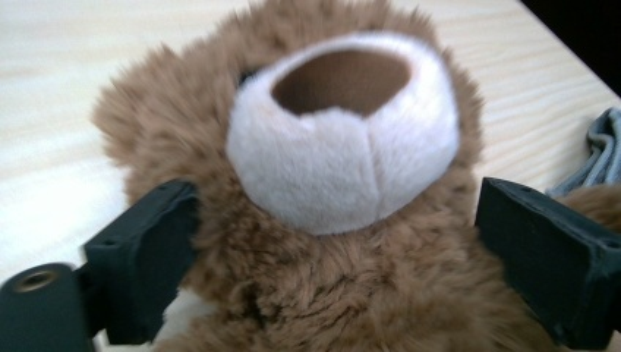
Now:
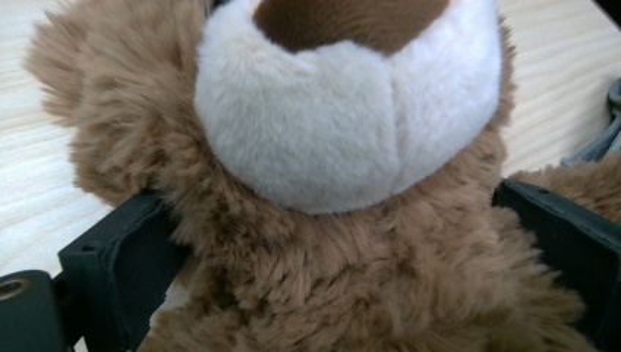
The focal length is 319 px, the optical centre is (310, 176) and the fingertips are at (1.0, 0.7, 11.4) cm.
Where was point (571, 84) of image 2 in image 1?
[554, 123]
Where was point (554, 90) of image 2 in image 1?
[538, 129]
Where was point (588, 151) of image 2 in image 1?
[569, 183]
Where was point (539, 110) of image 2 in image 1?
[525, 146]
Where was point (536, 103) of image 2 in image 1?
[523, 140]
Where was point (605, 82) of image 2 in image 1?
[585, 122]
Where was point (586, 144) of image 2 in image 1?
[567, 176]
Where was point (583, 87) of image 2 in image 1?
[564, 126]
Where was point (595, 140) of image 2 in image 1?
[575, 172]
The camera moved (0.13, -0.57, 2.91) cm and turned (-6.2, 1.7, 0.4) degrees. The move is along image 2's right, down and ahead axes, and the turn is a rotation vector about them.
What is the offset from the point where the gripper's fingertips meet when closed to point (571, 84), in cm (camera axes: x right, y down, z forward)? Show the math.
Same point in image 1: (554, 123)
Lens distortion: small
Without the rotation = (554, 123) rotated by (6.2, -1.7, -0.4) degrees = (544, 87)
Shift in x = 544 - 571 = -27 px
Pixels from centre = 544 - 310 = 234 px
Depth = (focal length · move right - pixels from centre · move ahead) / shift = (319 · 0.13 - 234 · 2.91) / (-27) = (41.47 - 680.94) / (-27) = -639.47 / (-27) = 23.7 cm
Right of the camera ≈ 19.7 cm
Down from the camera ≈ -6.9 cm
From the fingertips = (right, down, depth) - fingertips = (19.7, -6.9, 23.7) - (1.0, 0.7, 11.4) = (18.7, -7.6, 12.3) cm
Between the fingers? no
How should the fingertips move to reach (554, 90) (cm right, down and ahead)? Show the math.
Same point in image 1: (538, 129)
Lens distortion: small
Without the rotation = (538, 129) rotated by (6.2, -1.7, -0.4) degrees = (528, 93)
Shift in x = 528 - 554 = -26 px
Pixels from centre = 528 - 310 = 218 px
Depth = (focal length · move right - pixels from centre · move ahead) / shift = (319 · 0.13 - 218 · 2.91) / (-26) = (41.47 - 634.38) / (-26) = -592.91 / (-26) = 22.8 cm
Right of the camera ≈ 17.7 cm
Down from the camera ≈ -6.2 cm
From the fingertips = (right, down, depth) - fingertips = (17.7, -6.2, 22.8) - (1.0, 0.7, 11.4) = (16.7, -6.9, 11.4) cm
Between the fingers? no
